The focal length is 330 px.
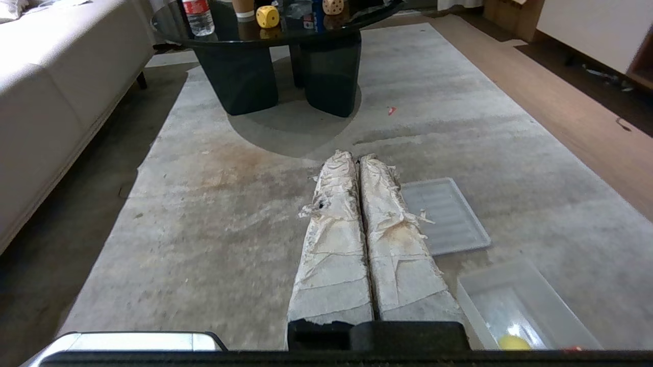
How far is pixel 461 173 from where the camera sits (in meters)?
1.08

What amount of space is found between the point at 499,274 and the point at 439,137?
592 millimetres

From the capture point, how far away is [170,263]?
0.91m

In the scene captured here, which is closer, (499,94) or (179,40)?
(179,40)

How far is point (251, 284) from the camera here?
83.8 cm

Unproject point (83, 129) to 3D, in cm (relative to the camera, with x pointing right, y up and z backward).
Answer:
(-83.6, 19.4, -111.8)

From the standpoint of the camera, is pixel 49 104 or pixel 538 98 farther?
pixel 538 98

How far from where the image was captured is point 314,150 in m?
1.24

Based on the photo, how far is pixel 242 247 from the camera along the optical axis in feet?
3.04

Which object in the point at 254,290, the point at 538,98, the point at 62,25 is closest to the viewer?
the point at 254,290

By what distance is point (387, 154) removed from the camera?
1.18 m

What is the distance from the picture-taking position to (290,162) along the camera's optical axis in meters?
1.19

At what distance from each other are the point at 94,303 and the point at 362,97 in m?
1.24

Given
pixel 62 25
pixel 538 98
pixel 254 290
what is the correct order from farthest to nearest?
pixel 538 98
pixel 62 25
pixel 254 290

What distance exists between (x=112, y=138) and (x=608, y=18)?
2.13m

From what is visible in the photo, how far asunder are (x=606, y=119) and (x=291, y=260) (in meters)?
1.31

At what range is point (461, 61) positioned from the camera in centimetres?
172.6

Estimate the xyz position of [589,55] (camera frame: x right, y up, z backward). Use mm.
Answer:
(1153, 573, -1424)

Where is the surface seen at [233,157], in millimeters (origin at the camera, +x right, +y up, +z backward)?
(-355, 107, -1243)

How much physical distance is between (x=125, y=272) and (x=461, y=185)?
40.10 inches

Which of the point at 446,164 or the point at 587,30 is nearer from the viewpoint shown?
the point at 446,164

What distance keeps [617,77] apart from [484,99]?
0.64 meters

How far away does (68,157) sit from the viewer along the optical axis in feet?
3.40
